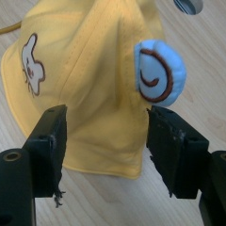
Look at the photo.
Taking depth into account, what's the distance between the hat seen at (x=90, y=71) and the point at (x=167, y=76) (centimetres)? Answer in JSON. -> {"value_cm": 4.6}
Could you estimate how far the hat seen at (x=90, y=71) is from the camera (centimetres)? Answer in JSON. -> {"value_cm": 12.9}
What's the z-distance of the point at (x=117, y=32) from the camera (centimetres)? Answer in JSON. -> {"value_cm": 12.4}
depth from camera for the point at (x=75, y=83)
[centimetres] Answer in JSON. -> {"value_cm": 13.1}
